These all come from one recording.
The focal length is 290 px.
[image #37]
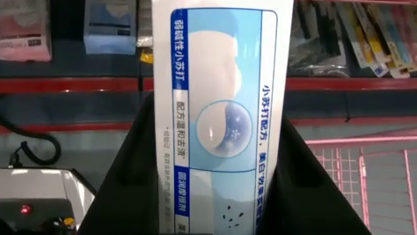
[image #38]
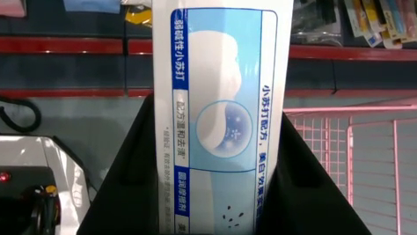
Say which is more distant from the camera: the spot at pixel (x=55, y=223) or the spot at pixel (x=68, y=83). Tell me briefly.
The spot at pixel (x=68, y=83).
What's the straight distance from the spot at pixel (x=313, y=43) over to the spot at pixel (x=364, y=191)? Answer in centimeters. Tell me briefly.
I get 89.9 centimetres.
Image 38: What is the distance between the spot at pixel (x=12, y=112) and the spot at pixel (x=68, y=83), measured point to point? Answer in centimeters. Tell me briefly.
That's roughly 24.8 centimetres.
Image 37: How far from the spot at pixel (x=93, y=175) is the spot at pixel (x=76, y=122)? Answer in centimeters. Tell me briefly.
It's about 22.5 centimetres.
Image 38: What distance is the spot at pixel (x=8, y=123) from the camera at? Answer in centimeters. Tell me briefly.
Roughly 99.9 centimetres.
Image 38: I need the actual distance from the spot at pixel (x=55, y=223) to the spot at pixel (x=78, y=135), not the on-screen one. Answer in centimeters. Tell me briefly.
About 35.7 centimetres.
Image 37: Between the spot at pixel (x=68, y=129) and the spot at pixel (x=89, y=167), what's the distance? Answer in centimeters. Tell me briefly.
Around 17.0 centimetres.
